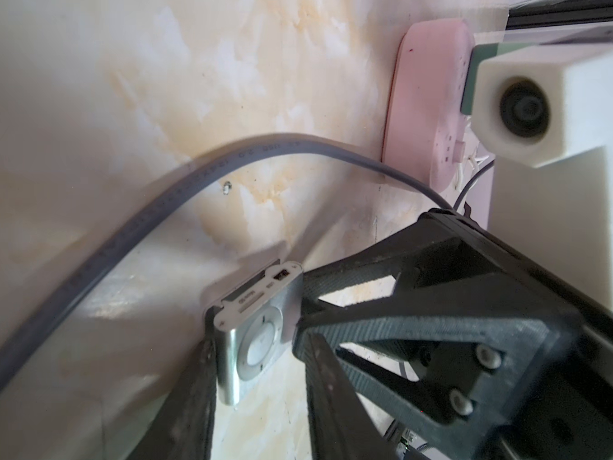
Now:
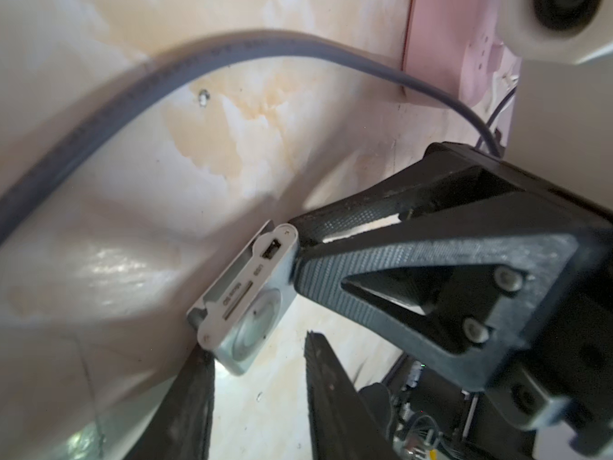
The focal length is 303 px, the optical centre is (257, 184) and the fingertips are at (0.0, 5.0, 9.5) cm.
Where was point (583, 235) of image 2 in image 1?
[554, 321]
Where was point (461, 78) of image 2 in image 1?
[431, 169]
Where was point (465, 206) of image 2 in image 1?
[446, 284]
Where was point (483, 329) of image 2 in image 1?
[467, 402]
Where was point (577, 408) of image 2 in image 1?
out of view
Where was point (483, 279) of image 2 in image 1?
[466, 351]
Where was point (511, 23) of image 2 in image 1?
[482, 124]
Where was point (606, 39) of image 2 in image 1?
[556, 152]
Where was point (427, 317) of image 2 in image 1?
[416, 384]
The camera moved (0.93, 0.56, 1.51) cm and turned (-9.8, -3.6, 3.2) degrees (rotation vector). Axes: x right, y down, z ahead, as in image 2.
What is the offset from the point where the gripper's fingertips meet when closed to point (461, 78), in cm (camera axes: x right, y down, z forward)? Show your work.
In image 1: (431, 169)
Lens distortion: small, but non-square pixels can throw off triangulation
Estimated depth ≈ 14.3 cm
Right of the camera ≈ 9.6 cm
Down from the camera ≈ -4.7 cm
Offset = (right, down, depth) - fingertips = (9.6, -4.7, 14.3) - (0.0, 5.0, 9.5) = (9.6, -9.7, 4.8) cm
If I closed now, would that point be between the fingertips? no
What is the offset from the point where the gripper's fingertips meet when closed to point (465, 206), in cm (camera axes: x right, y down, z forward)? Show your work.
In image 1: (446, 284)
Lens distortion: small, but non-square pixels can throw off triangulation
Estimated depth ≈ 9.7 cm
Right of the camera = (x - centre x) * depth / focal length = (465 - 257) * 9.7 / 303 = 6.7 cm
Down from the camera = (y - centre y) * depth / focal length = (206 - 184) * 9.7 / 303 = 0.7 cm
Offset = (right, down, depth) - fingertips = (6.7, 0.7, 9.7) - (0.0, 5.0, 9.5) = (6.7, -4.3, 0.2) cm
If I closed now, would that point be between the fingertips? no
